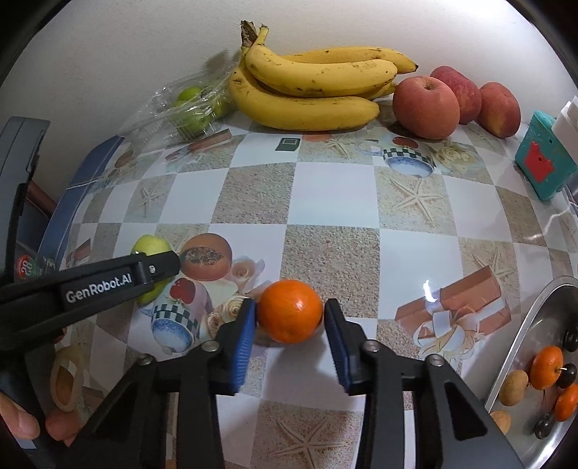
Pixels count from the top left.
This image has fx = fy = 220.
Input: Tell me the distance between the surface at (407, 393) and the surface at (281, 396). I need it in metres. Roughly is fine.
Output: They're about 0.08 m apart.
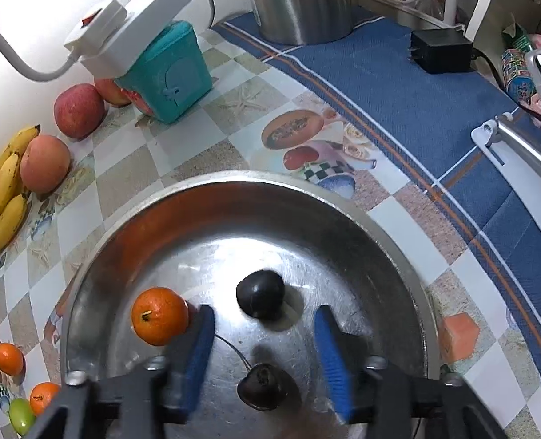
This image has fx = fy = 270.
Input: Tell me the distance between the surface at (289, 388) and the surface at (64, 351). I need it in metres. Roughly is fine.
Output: They're about 0.16 m apart.
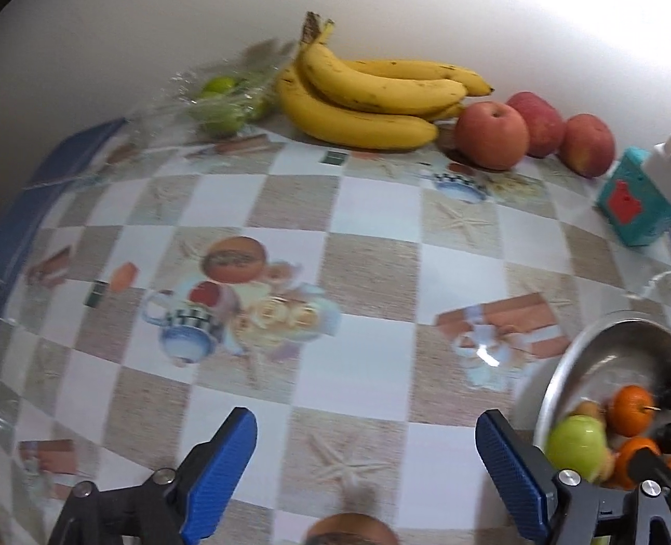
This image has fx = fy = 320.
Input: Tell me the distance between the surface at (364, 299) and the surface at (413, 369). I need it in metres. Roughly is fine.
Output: They're about 0.05 m apart.
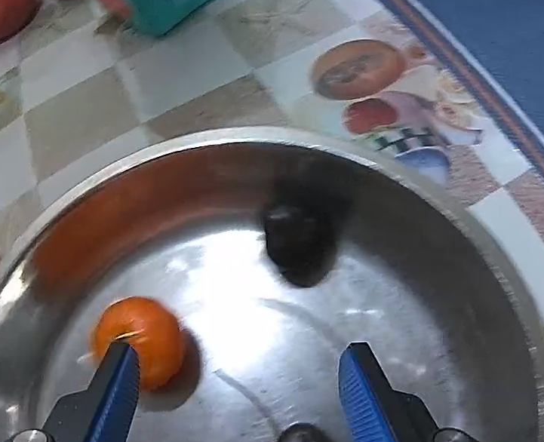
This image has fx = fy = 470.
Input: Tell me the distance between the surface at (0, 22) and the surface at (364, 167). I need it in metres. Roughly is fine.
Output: They're about 0.30 m apart.
